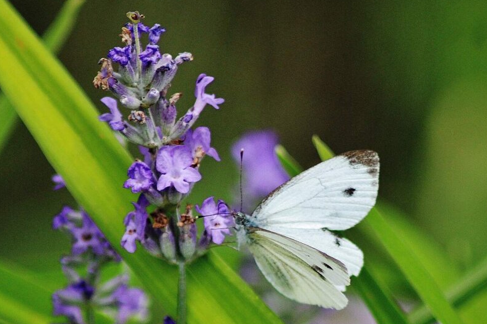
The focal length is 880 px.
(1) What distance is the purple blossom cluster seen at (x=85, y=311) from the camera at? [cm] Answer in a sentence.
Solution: That's 16.9 cm.
